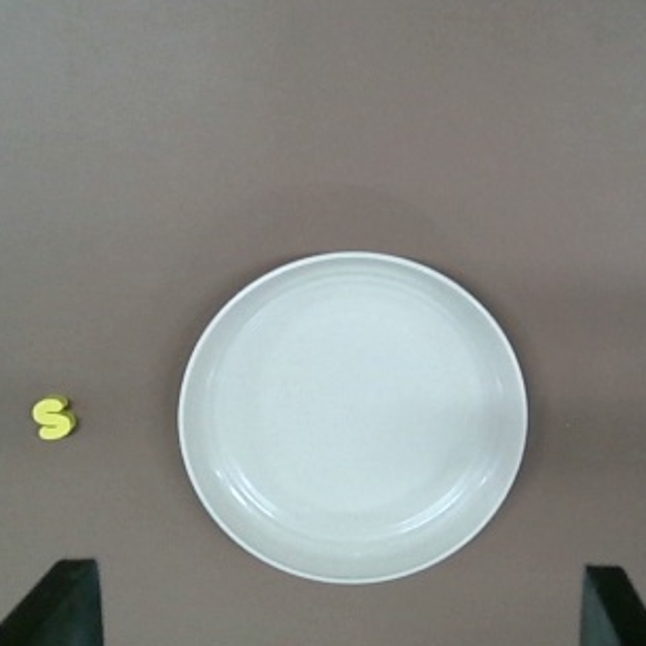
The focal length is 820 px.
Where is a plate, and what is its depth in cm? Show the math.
Location: (351, 419)
Edge pixels: (180, 418), (526, 418)
Apparent span = 526 - 180 = 346 px
True span ≈ 19.7 cm
Depth = focal length * true span / apparent span = 820 * 19.7 / 346 = 46.7 cm
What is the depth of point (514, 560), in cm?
51.0
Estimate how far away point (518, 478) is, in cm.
50.0
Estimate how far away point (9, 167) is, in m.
0.457
